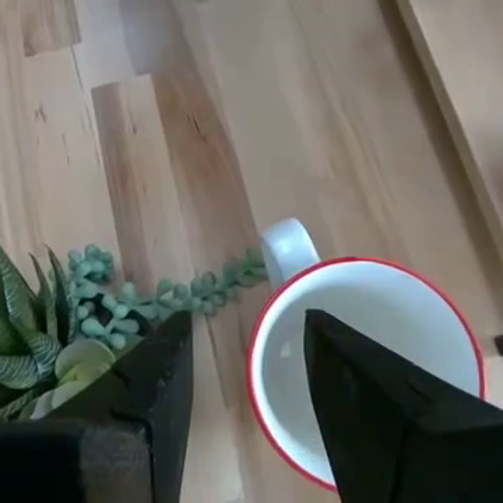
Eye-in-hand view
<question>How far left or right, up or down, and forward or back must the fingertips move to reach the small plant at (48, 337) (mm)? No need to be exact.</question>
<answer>Left: 80mm, down: 47mm and forward: 74mm.</answer>
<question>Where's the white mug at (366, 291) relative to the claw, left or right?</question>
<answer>Right.</answer>
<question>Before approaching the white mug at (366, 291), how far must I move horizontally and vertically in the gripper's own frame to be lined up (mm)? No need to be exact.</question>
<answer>Right: 52mm and down: 23mm.</answer>
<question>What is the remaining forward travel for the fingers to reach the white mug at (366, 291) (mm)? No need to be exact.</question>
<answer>69mm.</answer>
